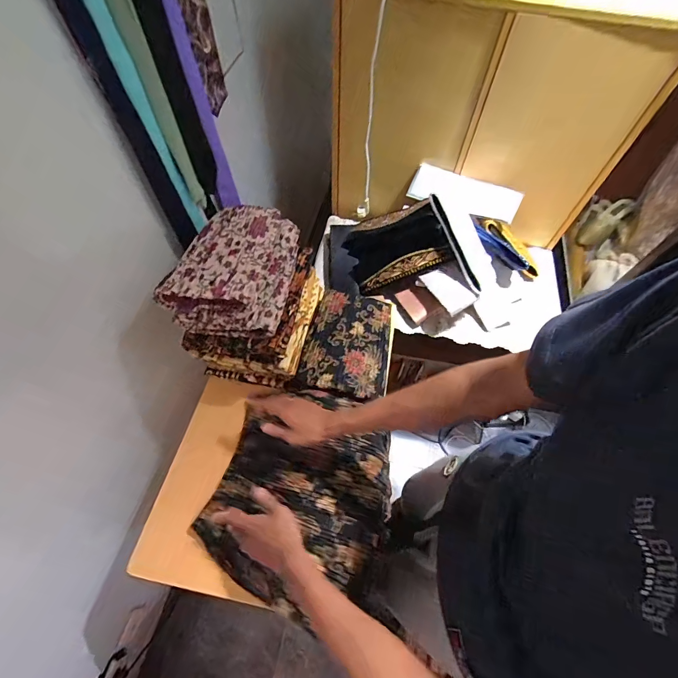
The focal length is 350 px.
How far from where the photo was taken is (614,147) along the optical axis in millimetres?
1295

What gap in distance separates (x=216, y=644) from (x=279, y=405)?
0.895m

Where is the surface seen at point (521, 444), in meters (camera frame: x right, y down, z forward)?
(0.259, 0.150, 0.493)

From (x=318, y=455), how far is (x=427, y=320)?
0.509 metres

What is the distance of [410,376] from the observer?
117.3 cm

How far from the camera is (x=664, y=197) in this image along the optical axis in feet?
3.331

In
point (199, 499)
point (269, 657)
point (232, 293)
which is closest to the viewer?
point (232, 293)

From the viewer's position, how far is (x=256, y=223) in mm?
641

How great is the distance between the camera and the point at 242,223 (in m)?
0.634

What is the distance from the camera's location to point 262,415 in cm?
61.5

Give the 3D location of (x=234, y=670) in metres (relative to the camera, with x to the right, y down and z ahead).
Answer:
(-0.298, 0.952, 0.993)

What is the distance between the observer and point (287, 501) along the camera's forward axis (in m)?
0.591

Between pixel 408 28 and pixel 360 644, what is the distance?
44.93 inches

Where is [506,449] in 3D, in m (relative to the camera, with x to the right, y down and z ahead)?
(0.242, 0.159, 0.500)

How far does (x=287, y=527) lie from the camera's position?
19.59 inches

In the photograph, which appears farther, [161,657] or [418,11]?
[161,657]

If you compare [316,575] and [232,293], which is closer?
[316,575]

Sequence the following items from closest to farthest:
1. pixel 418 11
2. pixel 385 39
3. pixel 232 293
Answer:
pixel 232 293 → pixel 418 11 → pixel 385 39

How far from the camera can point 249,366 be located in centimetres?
69.5

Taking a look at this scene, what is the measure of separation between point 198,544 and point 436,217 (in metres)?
0.847

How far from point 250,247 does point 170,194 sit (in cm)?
21.3

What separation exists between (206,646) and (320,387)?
2.945 feet

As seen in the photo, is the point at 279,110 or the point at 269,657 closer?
the point at 279,110
